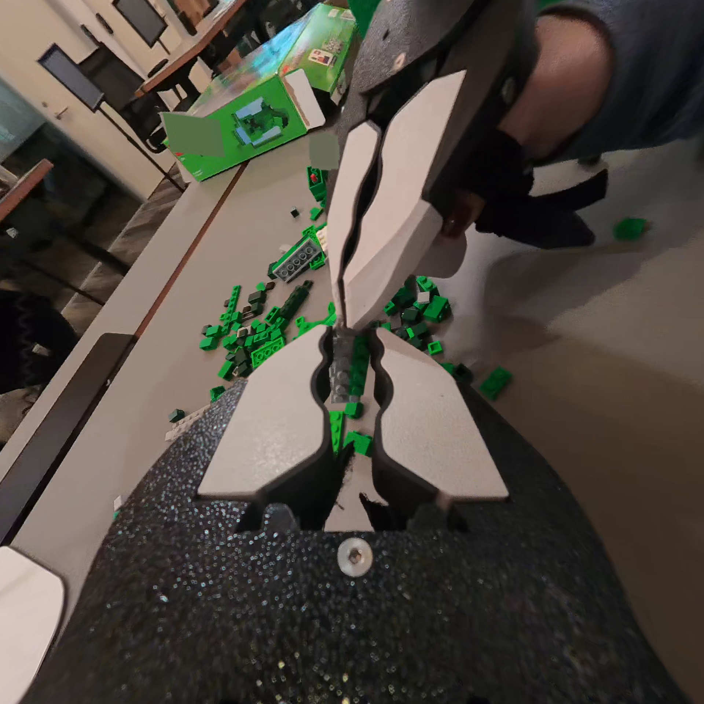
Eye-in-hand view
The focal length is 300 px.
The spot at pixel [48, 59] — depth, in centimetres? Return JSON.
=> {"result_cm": 184.9}
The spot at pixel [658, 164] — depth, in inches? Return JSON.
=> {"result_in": 7.1}
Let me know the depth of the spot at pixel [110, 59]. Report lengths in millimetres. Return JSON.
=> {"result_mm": 2365}
